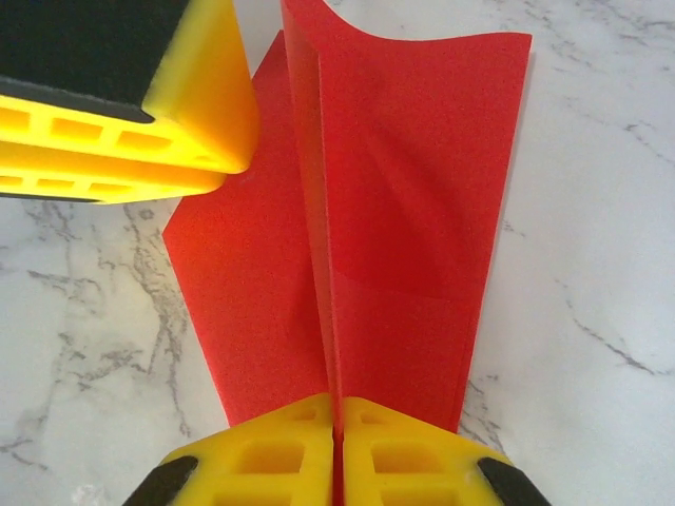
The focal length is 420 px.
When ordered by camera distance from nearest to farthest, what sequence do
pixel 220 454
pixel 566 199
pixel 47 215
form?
pixel 220 454
pixel 566 199
pixel 47 215

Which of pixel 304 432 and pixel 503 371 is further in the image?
pixel 503 371

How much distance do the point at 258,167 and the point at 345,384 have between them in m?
0.076

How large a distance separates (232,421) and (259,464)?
0.106ft

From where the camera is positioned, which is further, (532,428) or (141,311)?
(141,311)

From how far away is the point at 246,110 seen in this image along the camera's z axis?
0.096 metres

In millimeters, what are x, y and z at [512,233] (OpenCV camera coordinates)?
(48, -6, 114)

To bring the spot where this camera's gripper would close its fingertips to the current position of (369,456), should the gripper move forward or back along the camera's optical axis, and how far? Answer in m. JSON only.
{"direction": "back", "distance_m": 0.028}

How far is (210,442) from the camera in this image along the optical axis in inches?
2.71

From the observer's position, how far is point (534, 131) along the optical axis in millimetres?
128

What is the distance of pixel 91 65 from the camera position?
2.47 inches

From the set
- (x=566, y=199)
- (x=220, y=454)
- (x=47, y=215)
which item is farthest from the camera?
(x=47, y=215)

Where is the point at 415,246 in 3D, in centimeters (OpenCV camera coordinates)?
(2.1, -0.3, 11.4)

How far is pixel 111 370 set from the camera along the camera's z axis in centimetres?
11.3

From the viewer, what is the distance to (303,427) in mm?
74

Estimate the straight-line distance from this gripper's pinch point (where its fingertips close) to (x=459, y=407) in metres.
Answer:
0.028

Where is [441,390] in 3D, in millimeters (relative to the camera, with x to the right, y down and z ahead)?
(25, 32, 97)

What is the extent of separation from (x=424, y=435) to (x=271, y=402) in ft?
0.145

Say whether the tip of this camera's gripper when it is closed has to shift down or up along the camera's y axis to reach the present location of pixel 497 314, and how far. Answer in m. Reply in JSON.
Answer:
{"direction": "up", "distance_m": 0.021}

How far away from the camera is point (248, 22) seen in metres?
0.175

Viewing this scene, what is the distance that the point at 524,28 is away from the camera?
14.9cm

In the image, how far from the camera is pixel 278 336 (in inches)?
4.29

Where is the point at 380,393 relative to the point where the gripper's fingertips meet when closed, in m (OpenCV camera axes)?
(0.010, -0.003, 0.006)

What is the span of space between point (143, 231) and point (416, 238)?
86 mm

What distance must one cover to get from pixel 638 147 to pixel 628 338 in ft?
0.195

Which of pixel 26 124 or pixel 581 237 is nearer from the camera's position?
pixel 26 124

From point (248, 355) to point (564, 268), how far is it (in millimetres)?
85
